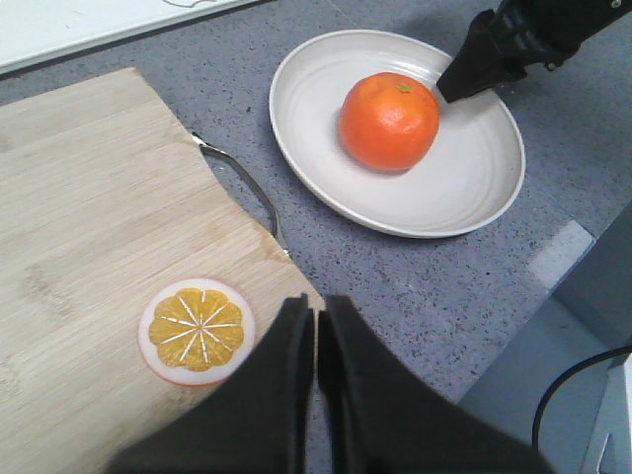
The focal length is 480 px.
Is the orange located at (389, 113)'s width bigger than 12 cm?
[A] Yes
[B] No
B

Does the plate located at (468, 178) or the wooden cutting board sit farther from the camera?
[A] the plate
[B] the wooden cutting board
A

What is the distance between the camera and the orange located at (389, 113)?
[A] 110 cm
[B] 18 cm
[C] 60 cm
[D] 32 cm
D

